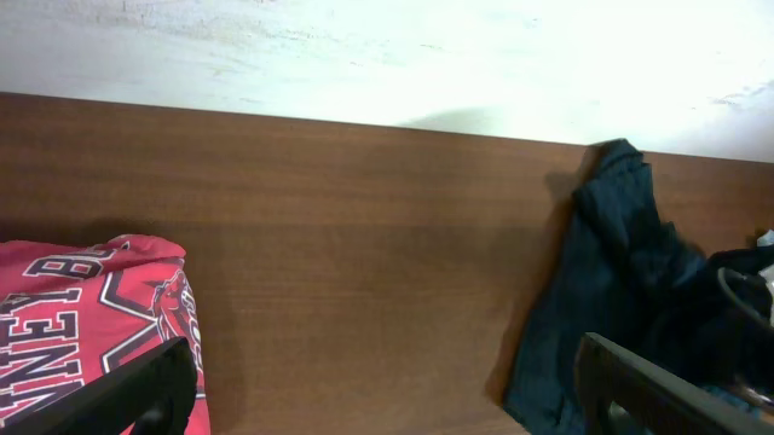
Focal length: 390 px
**Relative to my gripper, is the fabric at <98, 300> on the left or the right?**
Left.

**remaining fingertip advance to the fabric at <98, 300>? Roughly is fine. Write numbers in words.**
Eighteen centimetres.

